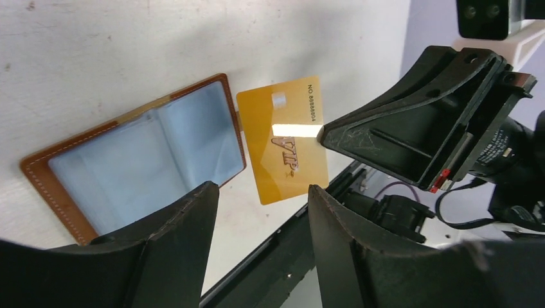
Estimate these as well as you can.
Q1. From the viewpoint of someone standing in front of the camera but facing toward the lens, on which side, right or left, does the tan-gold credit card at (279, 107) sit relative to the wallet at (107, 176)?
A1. Left

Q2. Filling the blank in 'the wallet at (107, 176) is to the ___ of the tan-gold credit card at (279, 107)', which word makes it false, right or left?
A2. Right

